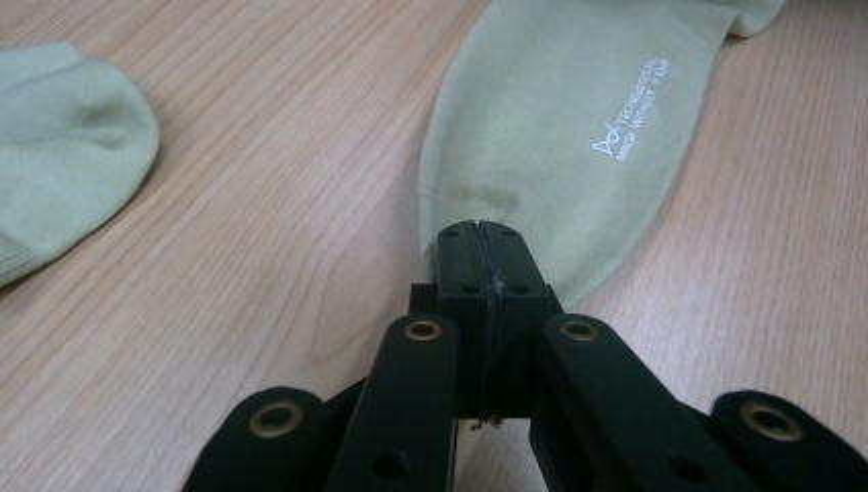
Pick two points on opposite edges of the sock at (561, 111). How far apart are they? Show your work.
Actual size ≈ 7.3 cm
Edges: (459, 49), (672, 179)
Size in pixels = √((672 − 459)² + (179 − 49)²) = 250 px
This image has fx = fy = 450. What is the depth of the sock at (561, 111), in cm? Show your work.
Depth = focal length × actual size ÷ size in pixels = 450 × 7.3 ÷ 250 = 13.1 cm
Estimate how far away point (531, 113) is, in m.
0.13
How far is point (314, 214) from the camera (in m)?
0.12
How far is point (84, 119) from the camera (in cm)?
12.3
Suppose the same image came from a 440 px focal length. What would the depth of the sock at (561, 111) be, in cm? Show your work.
Depth = focal length × actual size ÷ size in pixels = 440 × 7.3 ÷ 250 = 12.8 cm
